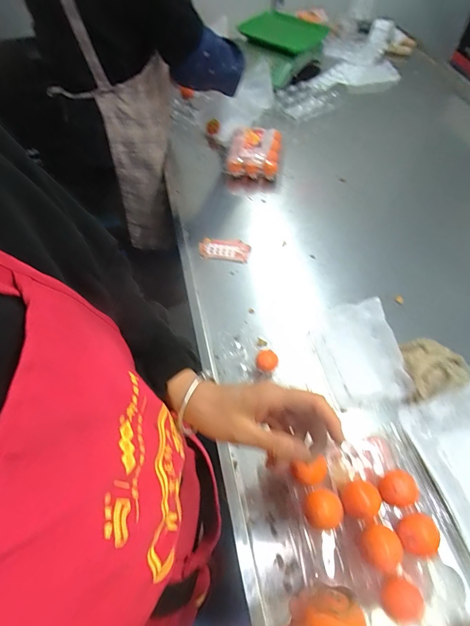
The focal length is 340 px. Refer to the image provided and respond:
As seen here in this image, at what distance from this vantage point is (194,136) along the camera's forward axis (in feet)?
3.395

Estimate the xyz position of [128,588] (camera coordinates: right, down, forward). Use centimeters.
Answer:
(-7.0, 18.1, 22.4)

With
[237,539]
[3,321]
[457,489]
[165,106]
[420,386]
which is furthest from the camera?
[165,106]

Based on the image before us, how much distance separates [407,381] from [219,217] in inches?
24.08

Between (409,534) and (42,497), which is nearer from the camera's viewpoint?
(42,497)

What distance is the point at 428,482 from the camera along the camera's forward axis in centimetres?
42.1

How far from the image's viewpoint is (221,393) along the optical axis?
0.335m

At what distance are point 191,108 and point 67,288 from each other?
1013 millimetres

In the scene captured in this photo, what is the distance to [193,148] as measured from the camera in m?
0.995

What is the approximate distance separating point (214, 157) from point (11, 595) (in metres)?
1.040

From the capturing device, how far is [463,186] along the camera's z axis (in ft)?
3.189

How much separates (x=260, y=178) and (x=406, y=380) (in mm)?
623

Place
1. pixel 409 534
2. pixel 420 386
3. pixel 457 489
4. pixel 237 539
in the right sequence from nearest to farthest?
pixel 409 534
pixel 457 489
pixel 237 539
pixel 420 386

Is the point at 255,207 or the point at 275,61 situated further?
the point at 275,61

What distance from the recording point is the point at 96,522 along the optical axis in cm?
20.3

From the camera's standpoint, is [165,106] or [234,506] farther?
[165,106]

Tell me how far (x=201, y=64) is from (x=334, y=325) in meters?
0.618

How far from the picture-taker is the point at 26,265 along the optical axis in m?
0.220

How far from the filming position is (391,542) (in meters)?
0.365

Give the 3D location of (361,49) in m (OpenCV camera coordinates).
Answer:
(0.451, -0.941, 1.223)

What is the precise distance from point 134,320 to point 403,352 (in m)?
0.492

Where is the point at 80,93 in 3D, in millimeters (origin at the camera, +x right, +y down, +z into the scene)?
(-354, -504, 786)

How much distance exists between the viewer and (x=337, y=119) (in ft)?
3.631
